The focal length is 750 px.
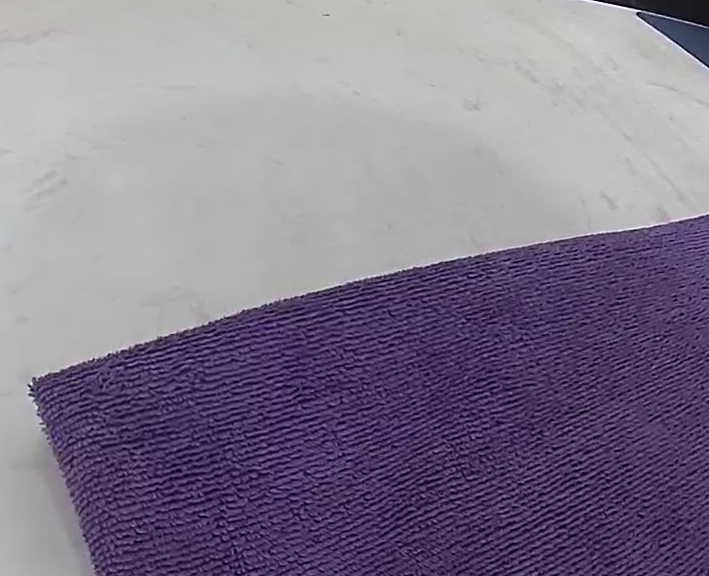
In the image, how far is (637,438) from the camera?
0.21 meters

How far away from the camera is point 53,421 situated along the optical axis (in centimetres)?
16.6

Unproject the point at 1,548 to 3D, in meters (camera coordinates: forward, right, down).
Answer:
(0.163, -0.089, 0.062)

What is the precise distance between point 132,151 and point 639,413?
0.742 feet

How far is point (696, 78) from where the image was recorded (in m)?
0.54

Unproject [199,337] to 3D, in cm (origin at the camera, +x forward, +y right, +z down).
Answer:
(19.2, -4.0, 1.2)

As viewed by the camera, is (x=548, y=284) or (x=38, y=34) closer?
(x=548, y=284)

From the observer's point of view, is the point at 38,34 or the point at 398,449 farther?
the point at 38,34

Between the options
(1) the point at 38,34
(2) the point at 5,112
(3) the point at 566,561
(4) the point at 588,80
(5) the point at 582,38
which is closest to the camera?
(3) the point at 566,561

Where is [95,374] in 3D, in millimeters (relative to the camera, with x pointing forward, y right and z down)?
(176, -64, 20)

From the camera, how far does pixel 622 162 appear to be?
38.1 cm

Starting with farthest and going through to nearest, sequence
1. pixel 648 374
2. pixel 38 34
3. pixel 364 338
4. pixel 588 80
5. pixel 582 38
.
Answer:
pixel 582 38 → pixel 588 80 → pixel 38 34 → pixel 648 374 → pixel 364 338

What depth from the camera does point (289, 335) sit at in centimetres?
20.1

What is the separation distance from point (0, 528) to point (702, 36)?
73.3cm

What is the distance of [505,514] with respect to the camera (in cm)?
17.9

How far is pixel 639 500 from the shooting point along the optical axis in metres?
0.19

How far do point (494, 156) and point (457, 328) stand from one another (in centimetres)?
15.6

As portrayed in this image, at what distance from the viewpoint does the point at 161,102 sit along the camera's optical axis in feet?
1.13

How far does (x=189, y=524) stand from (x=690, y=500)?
0.14m

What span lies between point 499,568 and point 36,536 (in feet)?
0.38

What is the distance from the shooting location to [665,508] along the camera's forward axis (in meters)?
0.19

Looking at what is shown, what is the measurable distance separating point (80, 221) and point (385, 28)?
0.28 meters

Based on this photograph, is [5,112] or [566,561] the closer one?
[566,561]
